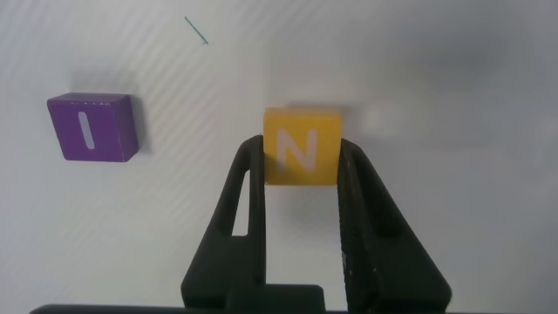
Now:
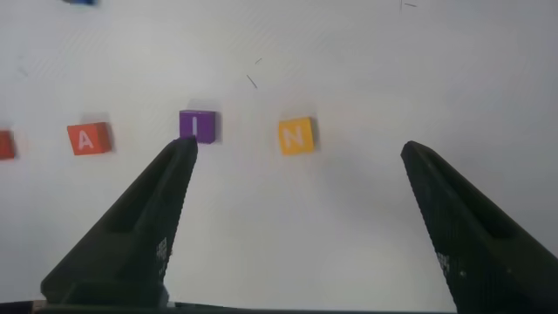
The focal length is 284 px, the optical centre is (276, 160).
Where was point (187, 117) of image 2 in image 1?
[68, 113]
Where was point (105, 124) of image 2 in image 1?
out of view
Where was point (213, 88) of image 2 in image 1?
[115, 46]
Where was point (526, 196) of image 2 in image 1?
out of view
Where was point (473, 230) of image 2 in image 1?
on the gripper
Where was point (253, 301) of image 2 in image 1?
out of view
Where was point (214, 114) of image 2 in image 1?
[127, 101]
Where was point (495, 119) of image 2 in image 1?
out of view
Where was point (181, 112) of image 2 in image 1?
[53, 104]
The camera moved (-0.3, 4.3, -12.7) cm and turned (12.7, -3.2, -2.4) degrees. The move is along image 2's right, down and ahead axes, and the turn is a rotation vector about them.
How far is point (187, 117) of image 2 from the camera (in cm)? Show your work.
Same point in image 1: (68, 113)
Lens distortion: small
Corrected for the turn = (68, 113) rotated by (-12.7, 3.2, 2.4) degrees = (95, 169)
Disparity in x = 95 - 187 = -92 px
Pixels from centre = 95 - 276 = -181 px
Depth = (focal length * move right - pixels from centre * move ahead) / disparity = (284 * (-0.3) - (-181) * (-12.7)) / (-92) = (-85.2 - 2298.7) / (-92) = -2383.9 / (-92) = 25.9 cm
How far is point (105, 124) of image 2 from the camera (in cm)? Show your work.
Same point in image 1: out of view, so can't triangulate
Depth: about 27.7 cm
